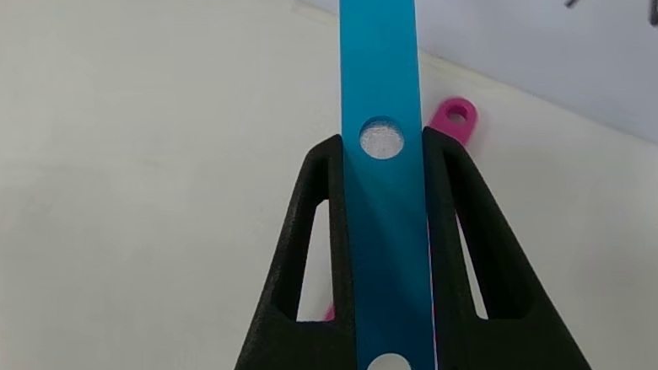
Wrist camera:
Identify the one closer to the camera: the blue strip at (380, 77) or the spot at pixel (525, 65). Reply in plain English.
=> Between the blue strip at (380, 77) and the spot at pixel (525, 65), the one more in the foreground is the blue strip at (380, 77).
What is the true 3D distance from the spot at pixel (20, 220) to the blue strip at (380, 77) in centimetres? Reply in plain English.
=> The distance of the spot at pixel (20, 220) from the blue strip at (380, 77) is about 18.6 cm.
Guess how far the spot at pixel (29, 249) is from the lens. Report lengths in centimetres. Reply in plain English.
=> Seen from the camera, the spot at pixel (29, 249) lies at a depth of 24.4 cm.
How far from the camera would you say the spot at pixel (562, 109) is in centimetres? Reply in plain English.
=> Seen from the camera, the spot at pixel (562, 109) lies at a depth of 23.8 cm.
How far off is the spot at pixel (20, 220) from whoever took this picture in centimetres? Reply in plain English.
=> Looking through the camera, the spot at pixel (20, 220) is about 24.9 cm away.
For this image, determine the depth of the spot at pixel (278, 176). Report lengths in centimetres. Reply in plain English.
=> The distance between the lens and the spot at pixel (278, 176) is 24.2 cm.
